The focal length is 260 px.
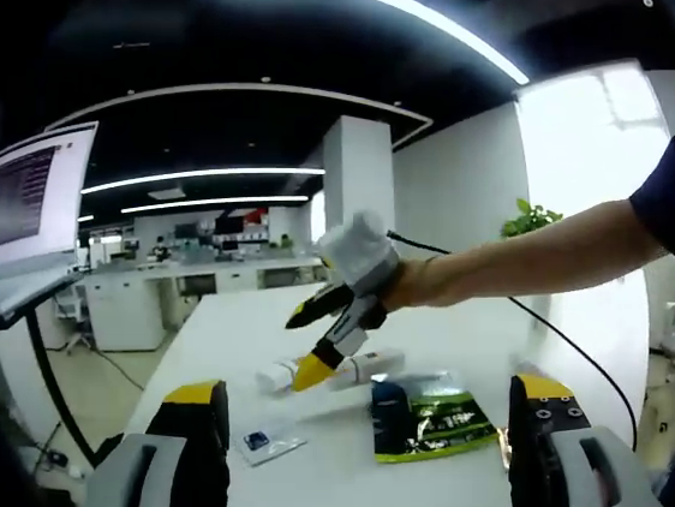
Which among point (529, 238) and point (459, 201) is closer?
point (529, 238)

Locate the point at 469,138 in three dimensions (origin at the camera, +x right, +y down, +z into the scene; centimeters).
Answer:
(157.9, -145.1, 262.4)

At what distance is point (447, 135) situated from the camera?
2.944 meters

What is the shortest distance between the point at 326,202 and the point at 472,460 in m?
3.392

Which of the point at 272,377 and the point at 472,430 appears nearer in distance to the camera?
the point at 472,430

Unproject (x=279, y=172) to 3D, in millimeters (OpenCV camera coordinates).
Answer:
(-1159, -1581, 4741)

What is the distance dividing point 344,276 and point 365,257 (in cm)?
3.0

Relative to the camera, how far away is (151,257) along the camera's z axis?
4.321m

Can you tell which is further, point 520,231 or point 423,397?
point 520,231

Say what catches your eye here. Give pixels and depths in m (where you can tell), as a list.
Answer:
- gold packet [506, 434]
- white table [449, 323]: 0.502 m
- green sachet [435, 410]: 0.219 m
- small clear sachet [264, 441]

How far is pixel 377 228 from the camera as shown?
24.9 centimetres

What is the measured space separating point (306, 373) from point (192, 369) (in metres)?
0.245

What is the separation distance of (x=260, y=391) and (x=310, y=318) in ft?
0.401

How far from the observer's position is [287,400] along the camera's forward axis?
10.64 inches

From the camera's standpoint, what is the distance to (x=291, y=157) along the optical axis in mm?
4419

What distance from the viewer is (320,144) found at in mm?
3950

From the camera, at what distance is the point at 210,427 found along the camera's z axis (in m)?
0.065

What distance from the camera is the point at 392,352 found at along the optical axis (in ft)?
1.107
